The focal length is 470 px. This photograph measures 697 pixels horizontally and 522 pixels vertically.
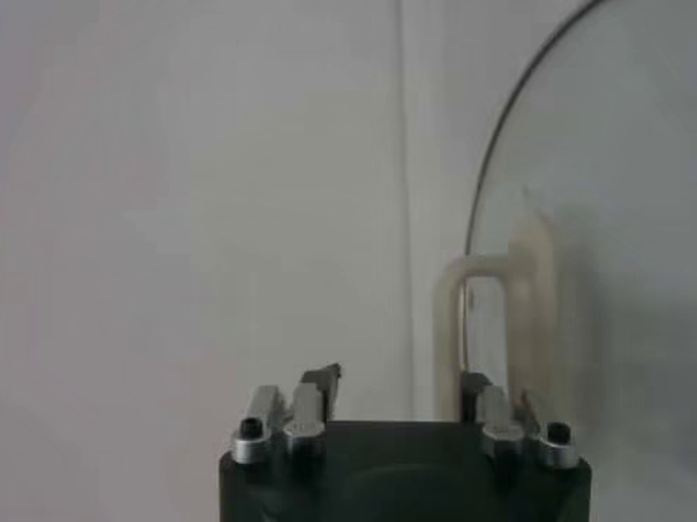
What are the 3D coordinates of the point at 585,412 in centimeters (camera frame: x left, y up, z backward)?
(-11.2, -7.1, -21.3)

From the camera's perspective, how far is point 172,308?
1.610 feet

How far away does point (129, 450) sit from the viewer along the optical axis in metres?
0.482

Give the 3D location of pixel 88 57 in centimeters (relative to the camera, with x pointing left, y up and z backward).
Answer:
(26.8, 21.0, -49.5)

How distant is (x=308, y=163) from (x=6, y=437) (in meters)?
0.407

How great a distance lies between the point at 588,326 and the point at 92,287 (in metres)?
0.463

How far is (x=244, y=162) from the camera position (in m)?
0.503

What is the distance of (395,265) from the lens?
50.8cm

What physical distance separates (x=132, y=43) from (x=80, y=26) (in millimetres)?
54

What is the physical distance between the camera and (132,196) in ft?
1.617

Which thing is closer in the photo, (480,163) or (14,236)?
(480,163)

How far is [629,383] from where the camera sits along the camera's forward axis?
176mm

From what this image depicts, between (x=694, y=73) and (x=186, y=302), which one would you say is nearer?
(x=694, y=73)

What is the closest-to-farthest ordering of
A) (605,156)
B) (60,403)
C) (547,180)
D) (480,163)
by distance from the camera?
(605,156) < (547,180) < (480,163) < (60,403)

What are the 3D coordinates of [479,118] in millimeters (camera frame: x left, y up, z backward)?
(-88, 95, -308)

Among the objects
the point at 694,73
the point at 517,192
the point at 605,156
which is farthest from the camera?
the point at 517,192

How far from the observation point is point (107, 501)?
478mm

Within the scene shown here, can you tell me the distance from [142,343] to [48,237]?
14.2cm

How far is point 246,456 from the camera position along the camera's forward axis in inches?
5.85

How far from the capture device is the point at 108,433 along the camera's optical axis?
18.94 inches

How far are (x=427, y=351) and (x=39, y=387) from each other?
388 millimetres

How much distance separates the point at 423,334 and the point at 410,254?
0.088 m

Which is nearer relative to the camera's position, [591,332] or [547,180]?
[591,332]
